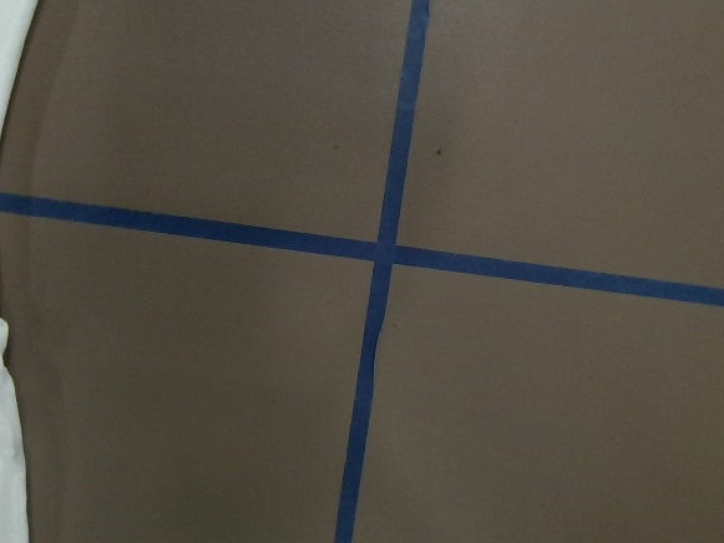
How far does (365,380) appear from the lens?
31.1 cm

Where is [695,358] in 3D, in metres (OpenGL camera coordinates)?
(0.186, -0.048, -0.321)

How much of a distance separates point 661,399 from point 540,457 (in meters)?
0.07

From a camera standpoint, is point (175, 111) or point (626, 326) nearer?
point (175, 111)

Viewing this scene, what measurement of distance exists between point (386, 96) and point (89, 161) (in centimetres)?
15.7

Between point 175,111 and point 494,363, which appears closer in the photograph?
point 175,111

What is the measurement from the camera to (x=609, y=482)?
0.32 metres

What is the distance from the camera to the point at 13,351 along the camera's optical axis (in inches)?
11.80

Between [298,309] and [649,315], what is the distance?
0.632 feet

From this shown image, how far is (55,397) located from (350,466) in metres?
0.16

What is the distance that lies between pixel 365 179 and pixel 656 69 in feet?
0.55

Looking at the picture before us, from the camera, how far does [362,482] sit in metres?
0.32

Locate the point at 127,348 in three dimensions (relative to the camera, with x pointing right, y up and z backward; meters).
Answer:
(-0.122, -0.040, -0.302)

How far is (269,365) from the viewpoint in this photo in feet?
1.01

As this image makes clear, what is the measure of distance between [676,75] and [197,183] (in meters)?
0.26

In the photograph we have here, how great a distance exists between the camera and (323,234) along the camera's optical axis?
0.996 feet

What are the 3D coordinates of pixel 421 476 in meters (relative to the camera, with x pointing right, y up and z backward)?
(0.033, -0.112, -0.317)

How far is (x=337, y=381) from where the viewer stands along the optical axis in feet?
1.02

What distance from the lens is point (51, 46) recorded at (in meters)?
0.29

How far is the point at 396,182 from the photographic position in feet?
1.00
